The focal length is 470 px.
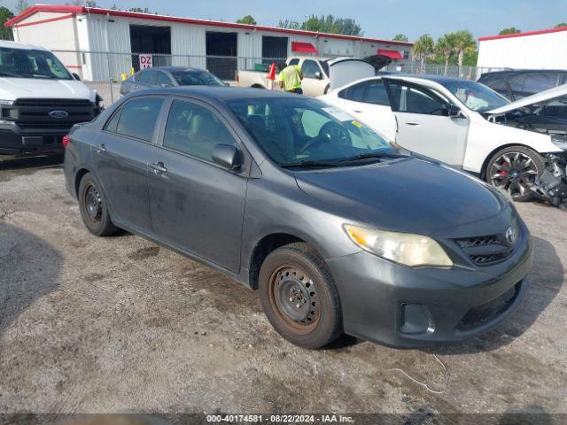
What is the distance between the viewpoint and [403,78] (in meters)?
7.56

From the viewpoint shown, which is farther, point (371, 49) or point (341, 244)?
point (371, 49)

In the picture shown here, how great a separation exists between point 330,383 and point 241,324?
87 centimetres

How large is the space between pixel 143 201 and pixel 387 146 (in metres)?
2.20

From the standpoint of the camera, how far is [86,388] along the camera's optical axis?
2.71m

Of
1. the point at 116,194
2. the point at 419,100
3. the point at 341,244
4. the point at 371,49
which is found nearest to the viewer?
the point at 341,244

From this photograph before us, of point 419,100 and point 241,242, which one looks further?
point 419,100

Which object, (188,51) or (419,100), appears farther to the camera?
(188,51)

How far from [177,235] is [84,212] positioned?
5.85 ft

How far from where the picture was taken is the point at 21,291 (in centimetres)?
381

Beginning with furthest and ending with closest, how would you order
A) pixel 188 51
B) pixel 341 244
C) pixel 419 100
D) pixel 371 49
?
pixel 371 49 → pixel 188 51 → pixel 419 100 → pixel 341 244

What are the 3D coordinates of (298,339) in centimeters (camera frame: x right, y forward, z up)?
(10, 309, -83)

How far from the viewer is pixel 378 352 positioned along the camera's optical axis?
314 cm

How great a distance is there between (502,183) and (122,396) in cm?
598

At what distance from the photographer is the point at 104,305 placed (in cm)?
364

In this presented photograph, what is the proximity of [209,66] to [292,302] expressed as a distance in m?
33.6

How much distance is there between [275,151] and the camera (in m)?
3.40

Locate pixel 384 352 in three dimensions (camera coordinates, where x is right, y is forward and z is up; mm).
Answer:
(675, 3146, -935)

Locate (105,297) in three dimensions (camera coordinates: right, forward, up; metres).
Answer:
(-1.41, 3.76, -0.68)

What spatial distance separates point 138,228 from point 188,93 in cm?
130

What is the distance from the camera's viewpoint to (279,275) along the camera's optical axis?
10.4 ft

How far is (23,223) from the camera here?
5.42 metres

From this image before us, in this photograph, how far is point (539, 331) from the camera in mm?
3447
